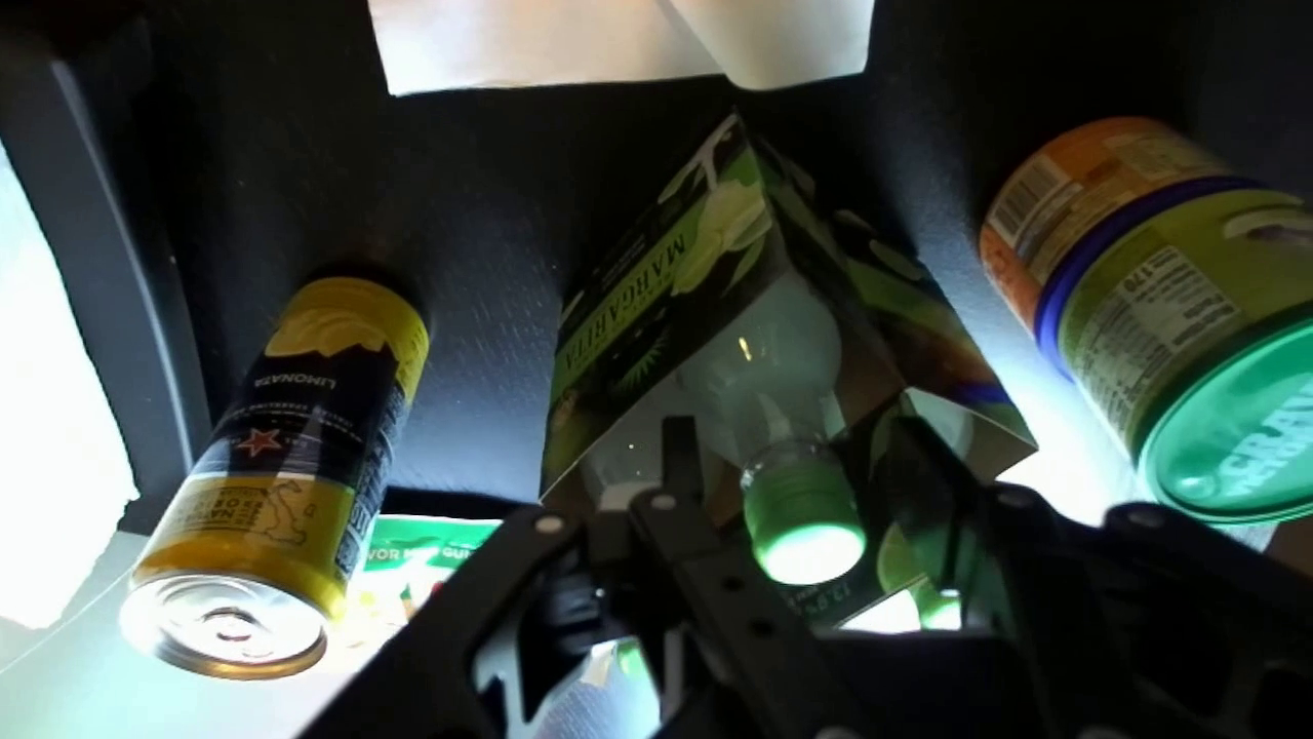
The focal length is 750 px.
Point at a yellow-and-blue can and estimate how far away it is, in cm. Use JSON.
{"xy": [299, 442], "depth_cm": 23.2}
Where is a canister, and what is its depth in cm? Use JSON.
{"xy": [1139, 299], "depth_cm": 22.3}
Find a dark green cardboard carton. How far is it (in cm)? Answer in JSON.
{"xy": [635, 318], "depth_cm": 23.2}
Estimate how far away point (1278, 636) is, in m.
0.10
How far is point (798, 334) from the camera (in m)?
0.18
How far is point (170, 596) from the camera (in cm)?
20.2
